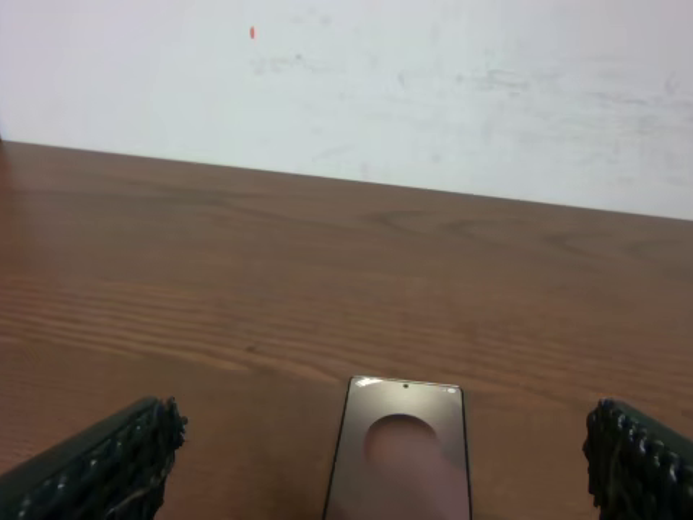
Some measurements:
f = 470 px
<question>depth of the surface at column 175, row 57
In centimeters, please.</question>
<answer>56 cm</answer>
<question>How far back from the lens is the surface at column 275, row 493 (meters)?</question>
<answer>0.25 m</answer>
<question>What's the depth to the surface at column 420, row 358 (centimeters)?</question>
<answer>34 cm</answer>
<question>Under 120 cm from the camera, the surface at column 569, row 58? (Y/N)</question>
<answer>Y</answer>
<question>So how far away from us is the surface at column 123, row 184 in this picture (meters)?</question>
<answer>0.56 m</answer>
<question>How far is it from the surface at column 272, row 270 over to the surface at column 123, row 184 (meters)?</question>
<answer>0.25 m</answer>
